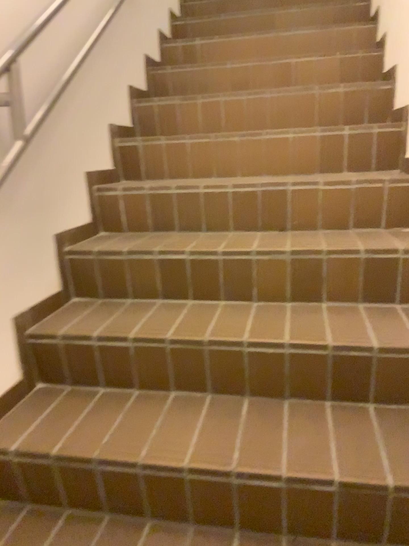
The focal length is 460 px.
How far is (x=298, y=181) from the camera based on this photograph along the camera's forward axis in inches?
63.6

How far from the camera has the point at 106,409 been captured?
4.04ft

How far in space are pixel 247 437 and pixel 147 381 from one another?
34 centimetres

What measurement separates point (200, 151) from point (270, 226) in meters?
0.52

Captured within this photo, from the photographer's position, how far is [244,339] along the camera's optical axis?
1.20 metres

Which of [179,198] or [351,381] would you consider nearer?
[351,381]

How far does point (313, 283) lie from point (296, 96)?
114 cm

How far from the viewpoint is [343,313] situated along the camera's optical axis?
53.4 inches

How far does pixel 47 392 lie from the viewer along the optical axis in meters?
1.33

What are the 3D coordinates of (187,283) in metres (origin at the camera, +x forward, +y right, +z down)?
(1.48, -0.05, 0.05)

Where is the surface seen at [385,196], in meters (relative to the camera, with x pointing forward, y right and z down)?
(1.57, 0.63, -0.24)

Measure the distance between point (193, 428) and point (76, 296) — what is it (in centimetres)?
67

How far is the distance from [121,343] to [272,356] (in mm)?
411

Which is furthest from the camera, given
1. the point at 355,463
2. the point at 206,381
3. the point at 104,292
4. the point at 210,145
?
the point at 210,145

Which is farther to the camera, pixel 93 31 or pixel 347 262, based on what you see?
pixel 93 31

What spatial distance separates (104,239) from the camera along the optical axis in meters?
1.65

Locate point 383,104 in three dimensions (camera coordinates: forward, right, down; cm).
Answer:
(200, 79, -71)

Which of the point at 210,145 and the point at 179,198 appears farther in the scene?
the point at 210,145

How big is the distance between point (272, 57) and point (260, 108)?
554 mm

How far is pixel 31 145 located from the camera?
139 centimetres

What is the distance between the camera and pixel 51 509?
3.66ft

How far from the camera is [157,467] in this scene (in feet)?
3.32

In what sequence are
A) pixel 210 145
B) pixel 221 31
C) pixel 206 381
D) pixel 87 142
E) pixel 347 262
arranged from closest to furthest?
pixel 206 381, pixel 347 262, pixel 87 142, pixel 210 145, pixel 221 31
